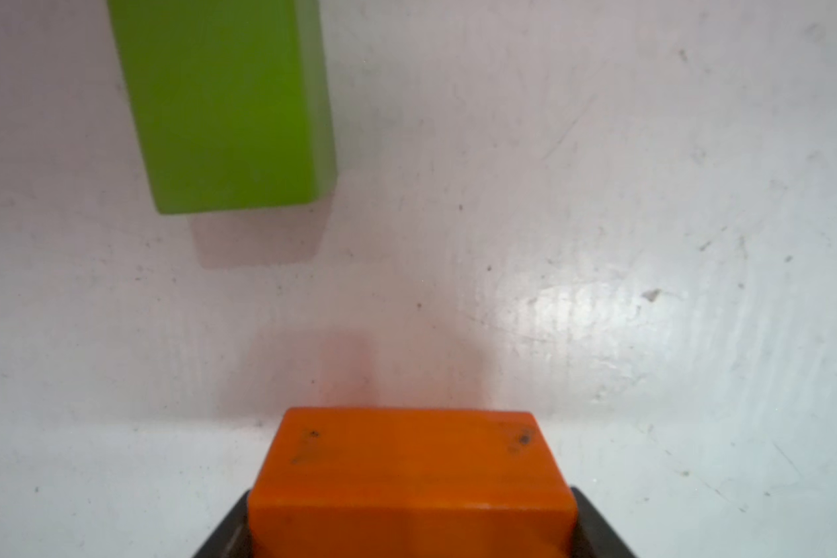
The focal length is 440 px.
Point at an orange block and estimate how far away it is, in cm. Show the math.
Location: (413, 513)
Edge pixels: (248, 519), (574, 525)
Size in pixels = √((574 - 248)² + (525 - 519)²) = 326 px
Physical size ≈ 5.9 cm
Depth = focal length × physical size / size in pixels = 440 × 5.9 / 326 = 8.0 cm
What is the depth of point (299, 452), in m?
0.09
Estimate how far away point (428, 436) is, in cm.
9.6
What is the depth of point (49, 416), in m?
0.12
